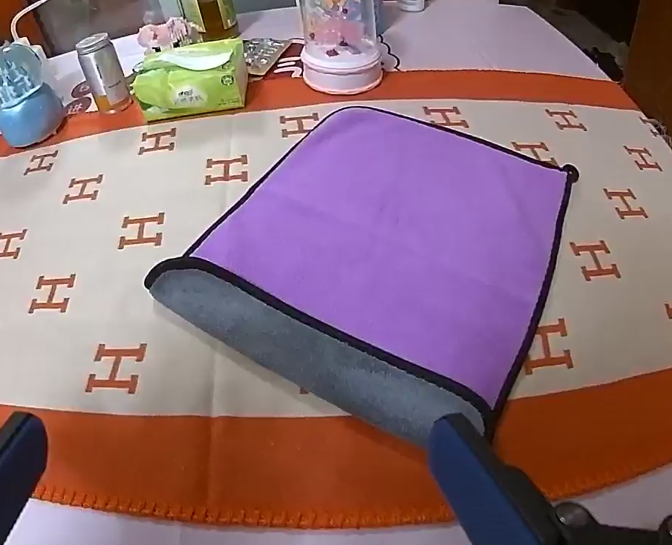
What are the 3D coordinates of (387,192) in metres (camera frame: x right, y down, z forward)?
(0.052, -0.077, 0.435)

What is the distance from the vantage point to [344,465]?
0.955ft

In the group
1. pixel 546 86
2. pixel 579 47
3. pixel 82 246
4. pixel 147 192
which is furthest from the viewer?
pixel 579 47

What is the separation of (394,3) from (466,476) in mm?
870

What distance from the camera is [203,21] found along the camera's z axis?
630 millimetres

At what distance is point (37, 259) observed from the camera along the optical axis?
402mm

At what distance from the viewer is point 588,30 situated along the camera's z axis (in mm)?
2463

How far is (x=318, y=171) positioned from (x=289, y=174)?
30 millimetres

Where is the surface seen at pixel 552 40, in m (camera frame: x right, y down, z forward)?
(0.415, -0.410, 0.681)

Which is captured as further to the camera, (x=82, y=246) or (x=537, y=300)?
(x=82, y=246)

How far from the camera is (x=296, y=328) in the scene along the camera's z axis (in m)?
0.342

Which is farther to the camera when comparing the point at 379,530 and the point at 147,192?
the point at 147,192

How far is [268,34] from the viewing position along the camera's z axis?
685mm

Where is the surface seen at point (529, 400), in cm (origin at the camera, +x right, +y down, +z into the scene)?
(15.1, 9.4, 31.5)

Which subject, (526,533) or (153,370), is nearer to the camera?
(526,533)

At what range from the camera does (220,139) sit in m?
0.502

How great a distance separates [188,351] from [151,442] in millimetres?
80

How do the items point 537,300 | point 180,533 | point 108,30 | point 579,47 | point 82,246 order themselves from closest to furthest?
point 180,533, point 537,300, point 82,246, point 108,30, point 579,47

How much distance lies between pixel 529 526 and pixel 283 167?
42.8 cm

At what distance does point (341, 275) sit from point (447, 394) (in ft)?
0.436

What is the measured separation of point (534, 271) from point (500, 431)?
14.8cm

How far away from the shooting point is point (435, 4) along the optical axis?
75.7 centimetres

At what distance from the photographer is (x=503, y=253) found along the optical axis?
0.391 m
